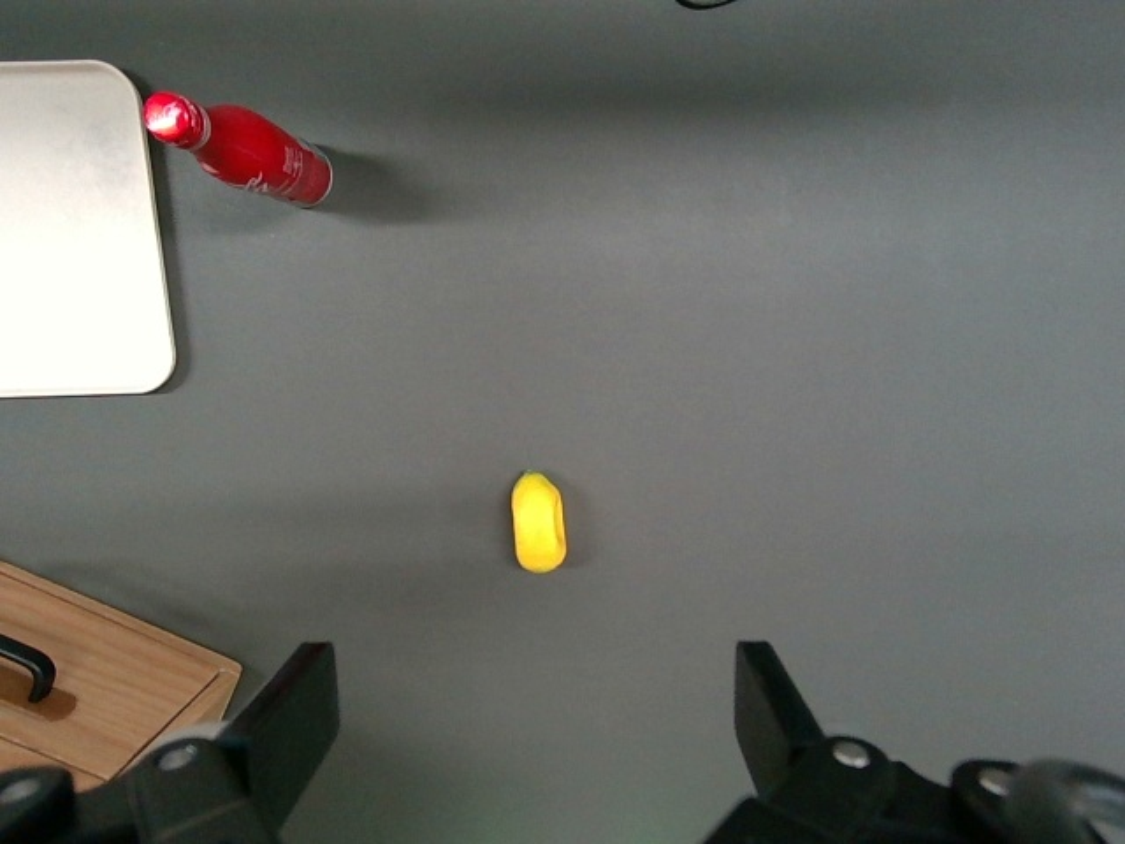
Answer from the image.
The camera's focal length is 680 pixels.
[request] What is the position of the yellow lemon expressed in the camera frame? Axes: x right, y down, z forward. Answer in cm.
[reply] (-2.6, 8.0, 55.9)
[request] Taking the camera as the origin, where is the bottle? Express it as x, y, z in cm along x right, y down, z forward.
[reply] (-20.4, -17.0, 42.1)
